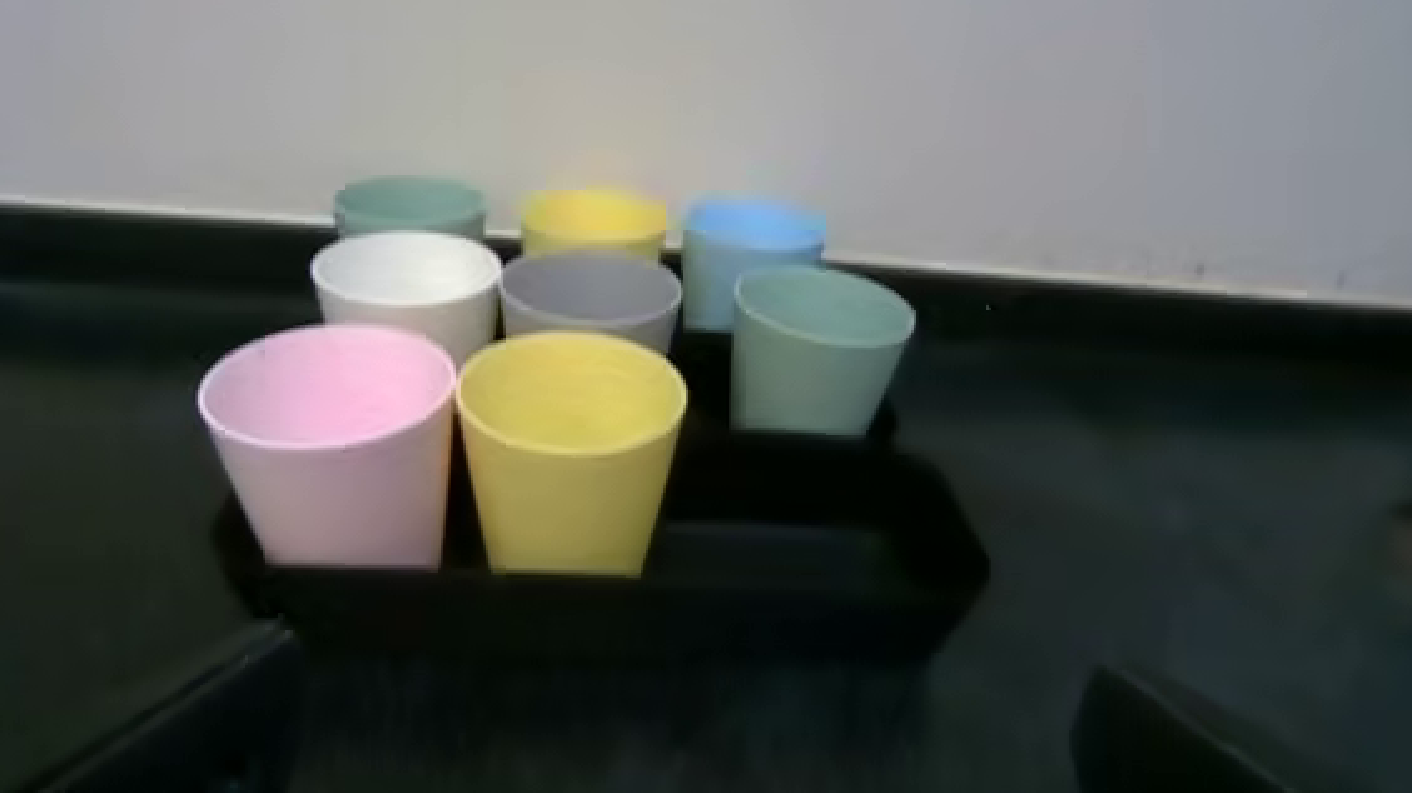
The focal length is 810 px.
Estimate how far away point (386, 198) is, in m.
0.423
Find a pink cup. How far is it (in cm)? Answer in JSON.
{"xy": [339, 446], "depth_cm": 22.4}
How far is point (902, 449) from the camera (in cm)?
33.5
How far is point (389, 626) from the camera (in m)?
0.269
